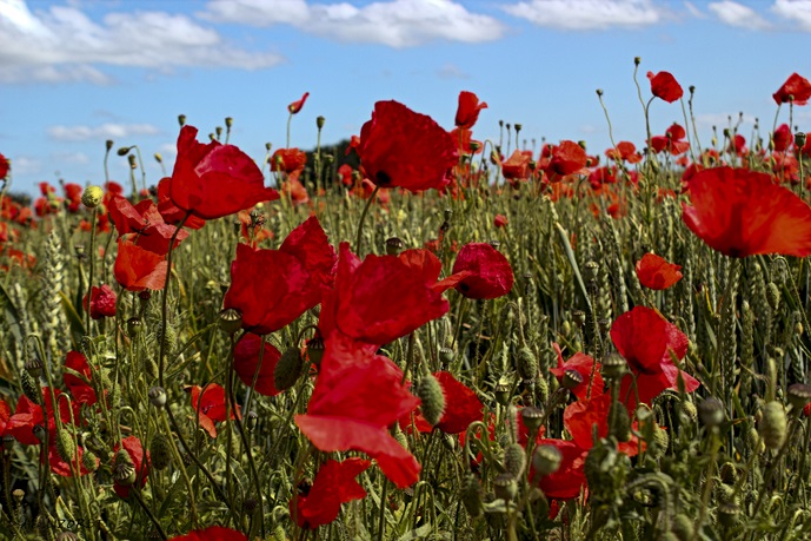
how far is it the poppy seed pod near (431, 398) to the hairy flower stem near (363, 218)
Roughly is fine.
About 4 inches apart.
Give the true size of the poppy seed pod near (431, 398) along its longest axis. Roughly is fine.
around 1 inch
